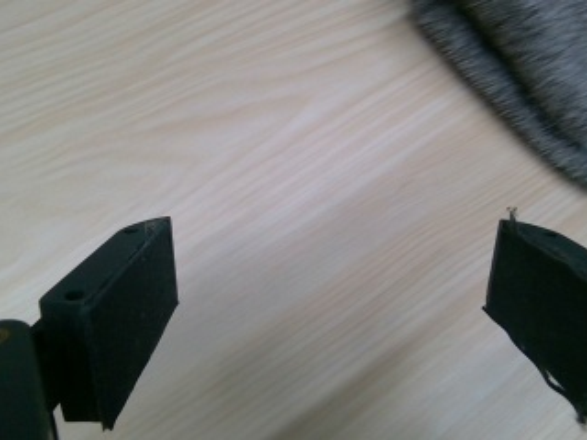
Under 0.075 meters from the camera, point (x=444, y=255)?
no
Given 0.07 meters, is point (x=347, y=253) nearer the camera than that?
no
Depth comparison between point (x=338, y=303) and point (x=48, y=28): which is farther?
point (x=48, y=28)
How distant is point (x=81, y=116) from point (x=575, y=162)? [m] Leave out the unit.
0.208
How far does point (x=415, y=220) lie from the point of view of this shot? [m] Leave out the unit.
0.151
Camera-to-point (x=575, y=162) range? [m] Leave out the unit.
0.161
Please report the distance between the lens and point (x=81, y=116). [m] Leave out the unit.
0.172
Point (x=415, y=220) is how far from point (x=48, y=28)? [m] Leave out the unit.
0.198
